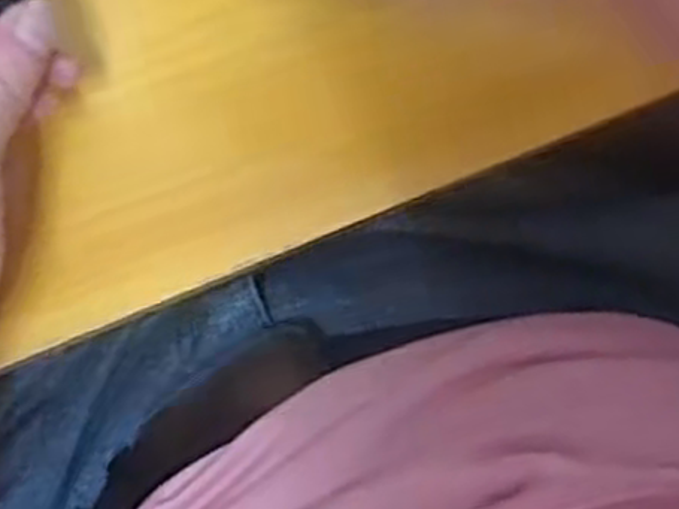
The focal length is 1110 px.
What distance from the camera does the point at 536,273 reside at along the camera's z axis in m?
0.418

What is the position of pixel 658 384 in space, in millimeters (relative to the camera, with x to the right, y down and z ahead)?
(104, 42, 380)

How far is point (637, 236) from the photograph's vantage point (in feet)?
1.359

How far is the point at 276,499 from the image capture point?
322mm

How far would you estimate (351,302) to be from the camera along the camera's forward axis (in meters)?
0.403

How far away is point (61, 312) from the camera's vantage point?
1.201 feet

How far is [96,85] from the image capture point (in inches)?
14.82

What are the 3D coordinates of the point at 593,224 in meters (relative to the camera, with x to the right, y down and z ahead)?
(0.092, -0.012, 0.414)

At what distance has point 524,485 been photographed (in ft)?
1.012

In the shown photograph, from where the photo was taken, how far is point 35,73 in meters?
0.321

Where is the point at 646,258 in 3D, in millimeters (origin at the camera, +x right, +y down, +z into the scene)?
(111, 1, 415)

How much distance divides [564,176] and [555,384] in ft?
0.276

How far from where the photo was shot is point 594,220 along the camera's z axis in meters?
0.414
